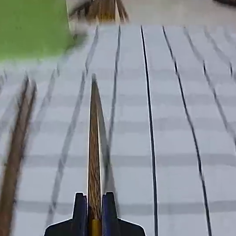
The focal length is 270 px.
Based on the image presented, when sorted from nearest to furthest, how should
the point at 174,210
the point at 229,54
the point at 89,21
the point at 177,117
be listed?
1. the point at 174,210
2. the point at 177,117
3. the point at 229,54
4. the point at 89,21

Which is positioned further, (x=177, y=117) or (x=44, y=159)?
(x=177, y=117)

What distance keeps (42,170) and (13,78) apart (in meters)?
0.186

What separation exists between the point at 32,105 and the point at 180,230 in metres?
0.218

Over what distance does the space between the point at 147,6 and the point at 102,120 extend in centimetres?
42.5

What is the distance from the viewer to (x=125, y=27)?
0.496 m

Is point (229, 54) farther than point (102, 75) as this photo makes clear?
Yes

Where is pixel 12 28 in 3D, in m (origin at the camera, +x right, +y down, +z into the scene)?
(-0.157, -0.139, 0.376)

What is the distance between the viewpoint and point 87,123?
280 millimetres

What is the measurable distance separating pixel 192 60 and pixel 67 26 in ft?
0.670

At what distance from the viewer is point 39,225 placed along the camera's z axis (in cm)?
19.0

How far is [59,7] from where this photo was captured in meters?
0.378

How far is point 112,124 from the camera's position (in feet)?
0.914

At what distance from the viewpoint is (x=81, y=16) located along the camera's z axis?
0.557 m

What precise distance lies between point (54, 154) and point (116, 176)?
2.53 inches

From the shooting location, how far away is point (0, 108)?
0.309 metres

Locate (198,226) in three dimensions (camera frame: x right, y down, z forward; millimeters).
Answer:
(61, 80, 184)

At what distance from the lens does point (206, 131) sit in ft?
0.864

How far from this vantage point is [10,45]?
1.295 ft

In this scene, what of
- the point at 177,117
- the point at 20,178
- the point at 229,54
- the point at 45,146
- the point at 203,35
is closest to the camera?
the point at 20,178

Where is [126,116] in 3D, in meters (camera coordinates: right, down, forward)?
(0.009, -0.002, 0.288)

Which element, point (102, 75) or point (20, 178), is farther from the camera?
point (102, 75)

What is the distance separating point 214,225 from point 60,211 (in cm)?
12.0
